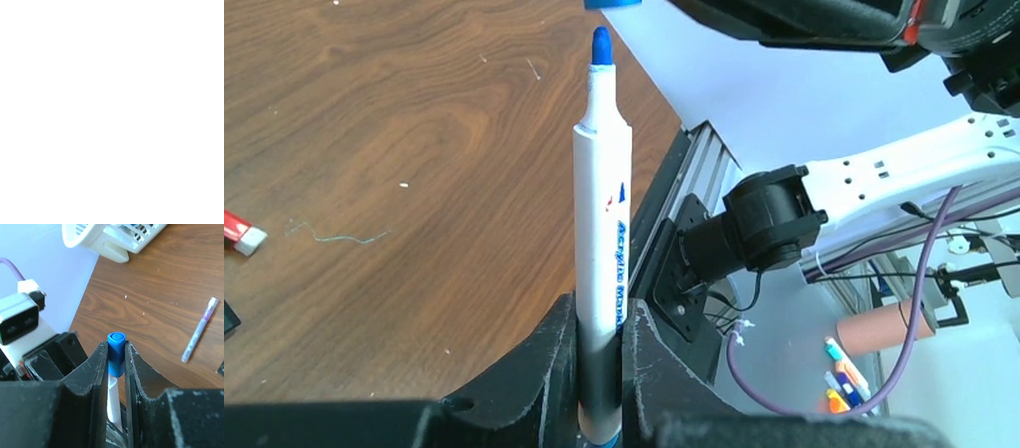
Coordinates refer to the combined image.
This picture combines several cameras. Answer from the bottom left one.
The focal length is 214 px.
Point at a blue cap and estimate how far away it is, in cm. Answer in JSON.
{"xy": [115, 345], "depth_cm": 13.8}
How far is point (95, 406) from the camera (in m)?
0.063
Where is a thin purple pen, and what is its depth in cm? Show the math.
Position in the image: (199, 330)
Opposite edges: (183, 361), (215, 298)
Size in pixels = sqrt((215 - 183)^2 + (361 - 298)^2) = 71 px
Physical size ≈ 11.8 cm
Distance from the camera = focal length * physical size / size in pixels = 214 * 11.8 / 71 = 35.6 cm
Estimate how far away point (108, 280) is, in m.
0.628
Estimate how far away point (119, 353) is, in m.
0.140
